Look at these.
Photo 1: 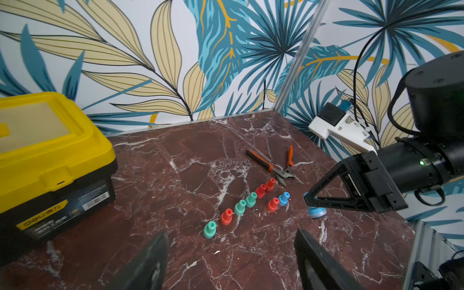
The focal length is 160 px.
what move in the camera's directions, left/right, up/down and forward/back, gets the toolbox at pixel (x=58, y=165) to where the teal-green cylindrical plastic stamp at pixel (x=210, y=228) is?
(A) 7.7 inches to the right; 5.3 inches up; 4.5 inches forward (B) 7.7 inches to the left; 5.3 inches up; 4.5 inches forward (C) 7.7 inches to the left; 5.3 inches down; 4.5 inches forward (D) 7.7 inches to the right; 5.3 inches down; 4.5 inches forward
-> (D)
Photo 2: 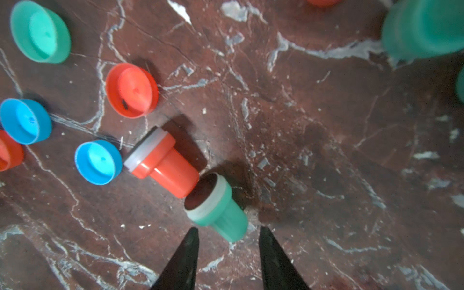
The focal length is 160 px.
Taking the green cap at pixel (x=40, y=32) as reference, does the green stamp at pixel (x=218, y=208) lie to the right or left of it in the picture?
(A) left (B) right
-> (B)
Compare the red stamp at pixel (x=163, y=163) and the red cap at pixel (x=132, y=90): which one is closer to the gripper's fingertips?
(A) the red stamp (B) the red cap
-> (A)
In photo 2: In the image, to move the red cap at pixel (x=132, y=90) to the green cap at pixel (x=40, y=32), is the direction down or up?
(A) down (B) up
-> (B)
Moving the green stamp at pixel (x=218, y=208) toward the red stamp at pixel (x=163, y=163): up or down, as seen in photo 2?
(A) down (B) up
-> (B)
